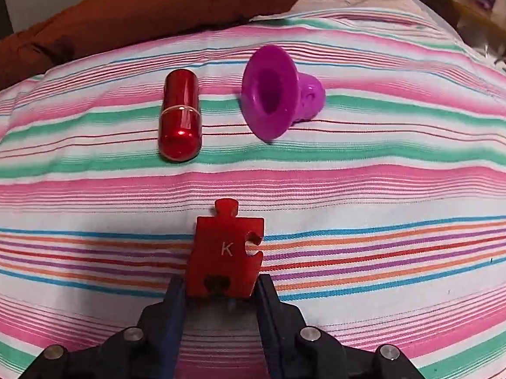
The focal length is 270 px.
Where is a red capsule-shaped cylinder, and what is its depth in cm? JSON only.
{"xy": [180, 120], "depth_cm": 14.6}
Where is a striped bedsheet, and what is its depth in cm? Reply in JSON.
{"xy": [396, 192], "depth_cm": 13.1}
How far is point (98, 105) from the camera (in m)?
0.19
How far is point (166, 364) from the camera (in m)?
0.07
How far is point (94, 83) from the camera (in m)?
0.21
